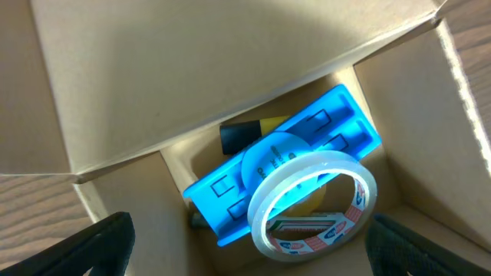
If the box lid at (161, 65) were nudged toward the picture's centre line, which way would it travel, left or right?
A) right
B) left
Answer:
A
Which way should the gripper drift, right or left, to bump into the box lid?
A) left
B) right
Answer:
A
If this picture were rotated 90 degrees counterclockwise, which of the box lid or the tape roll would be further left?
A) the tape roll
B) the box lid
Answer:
B
